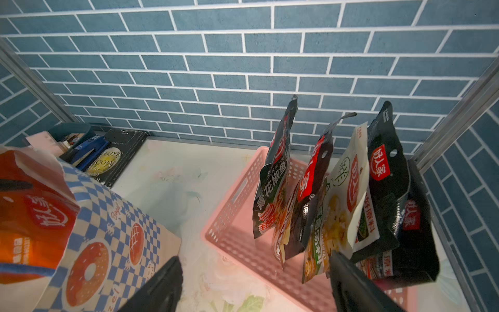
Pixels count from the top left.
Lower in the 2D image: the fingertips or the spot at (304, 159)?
the fingertips

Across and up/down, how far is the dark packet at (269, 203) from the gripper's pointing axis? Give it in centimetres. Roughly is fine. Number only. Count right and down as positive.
[3, 12]

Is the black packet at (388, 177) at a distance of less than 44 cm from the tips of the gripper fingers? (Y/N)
Y

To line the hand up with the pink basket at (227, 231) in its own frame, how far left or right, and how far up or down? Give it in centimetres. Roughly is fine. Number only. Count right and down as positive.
[-6, 23]

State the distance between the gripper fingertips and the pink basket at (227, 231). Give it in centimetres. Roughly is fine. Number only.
34

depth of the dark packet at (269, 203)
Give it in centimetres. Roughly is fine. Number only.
32

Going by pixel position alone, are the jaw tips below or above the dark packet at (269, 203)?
below

